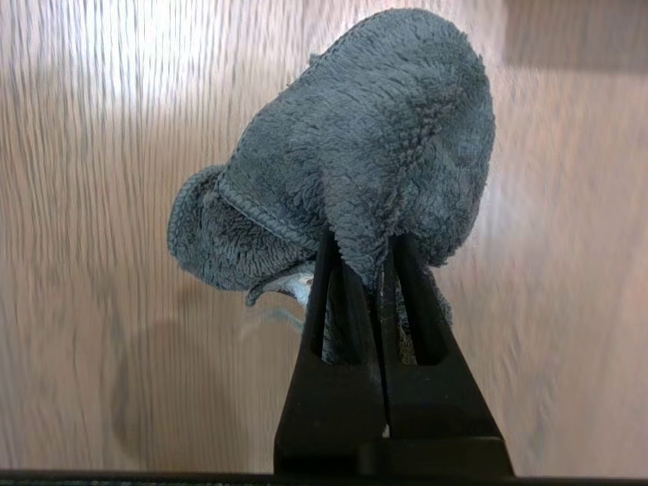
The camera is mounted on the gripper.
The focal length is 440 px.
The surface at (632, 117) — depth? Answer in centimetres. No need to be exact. Approx. 35cm.
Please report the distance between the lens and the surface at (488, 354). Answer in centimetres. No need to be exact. Approx. 39cm.
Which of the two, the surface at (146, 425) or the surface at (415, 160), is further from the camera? The surface at (146, 425).
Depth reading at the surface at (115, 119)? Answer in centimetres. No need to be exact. Approx. 35cm.
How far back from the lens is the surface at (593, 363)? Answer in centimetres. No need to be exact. Approx. 40cm.
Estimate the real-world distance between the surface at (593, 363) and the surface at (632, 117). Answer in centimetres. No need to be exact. Approx. 22cm.
